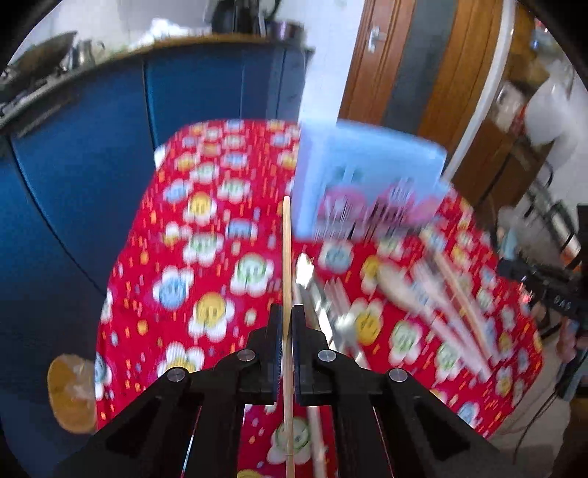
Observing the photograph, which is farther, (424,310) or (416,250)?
(416,250)

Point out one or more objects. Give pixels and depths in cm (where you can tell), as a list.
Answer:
- wooden chopstick [286, 257]
- red smiley tablecloth [176, 257]: 20.2 cm
- pale blue utensil box [367, 165]: 18.2 cm

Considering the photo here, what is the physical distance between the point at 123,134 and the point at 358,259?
0.614 metres

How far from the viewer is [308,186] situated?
0.203m

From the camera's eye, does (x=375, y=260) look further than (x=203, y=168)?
No

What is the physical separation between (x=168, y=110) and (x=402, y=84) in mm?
1351

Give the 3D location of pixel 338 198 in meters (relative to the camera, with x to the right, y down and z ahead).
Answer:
(0.046, -0.050, 0.206)

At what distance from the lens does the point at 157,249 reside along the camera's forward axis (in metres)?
0.203

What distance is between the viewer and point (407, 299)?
197mm

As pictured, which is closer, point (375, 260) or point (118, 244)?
point (375, 260)

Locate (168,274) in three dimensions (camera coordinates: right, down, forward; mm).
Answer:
(-113, 21, 190)

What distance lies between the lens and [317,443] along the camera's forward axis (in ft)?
0.395

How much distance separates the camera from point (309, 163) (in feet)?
0.615

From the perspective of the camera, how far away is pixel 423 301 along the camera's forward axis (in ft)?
0.673

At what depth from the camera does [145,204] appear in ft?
0.790

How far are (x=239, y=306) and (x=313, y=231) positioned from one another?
0.359ft

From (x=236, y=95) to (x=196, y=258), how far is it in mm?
860

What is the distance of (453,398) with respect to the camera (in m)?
0.139
